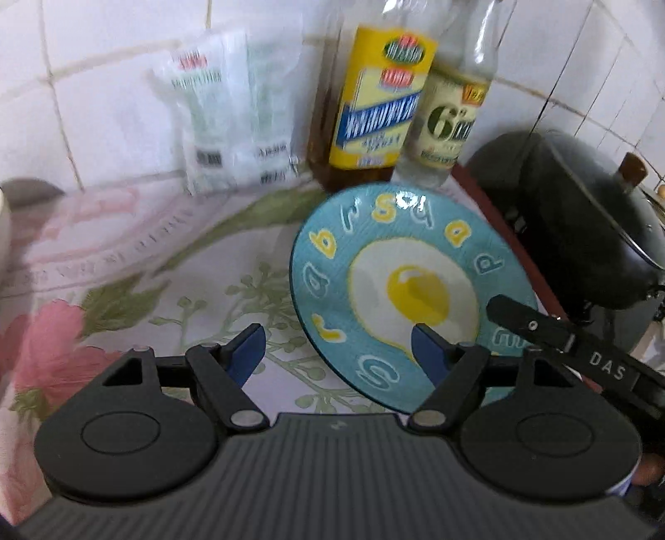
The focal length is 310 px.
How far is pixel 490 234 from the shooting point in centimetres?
26.4

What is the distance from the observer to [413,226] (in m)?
0.276

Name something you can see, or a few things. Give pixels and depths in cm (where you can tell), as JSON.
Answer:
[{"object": "salt packet", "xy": [233, 112], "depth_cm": 21.4}, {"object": "bowl", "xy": [3, 233]}]

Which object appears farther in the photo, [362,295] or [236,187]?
[236,187]

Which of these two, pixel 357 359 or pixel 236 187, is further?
pixel 236 187

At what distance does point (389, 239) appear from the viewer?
10.41 inches

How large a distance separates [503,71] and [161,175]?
1.352ft

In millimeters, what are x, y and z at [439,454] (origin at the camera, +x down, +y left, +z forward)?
(38, -20, 48)

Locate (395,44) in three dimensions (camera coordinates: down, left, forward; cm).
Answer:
(-15.6, -4.4, 18.7)

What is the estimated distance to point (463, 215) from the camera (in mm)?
274

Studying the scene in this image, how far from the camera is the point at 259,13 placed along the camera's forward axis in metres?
0.187

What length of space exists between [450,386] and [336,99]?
24.8 cm

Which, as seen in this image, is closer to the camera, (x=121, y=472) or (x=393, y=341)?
(x=121, y=472)

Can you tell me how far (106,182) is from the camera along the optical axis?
25.1 cm

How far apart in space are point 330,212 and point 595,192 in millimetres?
305

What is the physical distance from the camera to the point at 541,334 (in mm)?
148

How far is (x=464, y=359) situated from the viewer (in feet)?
0.287

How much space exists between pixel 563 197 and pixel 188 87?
36.2 centimetres
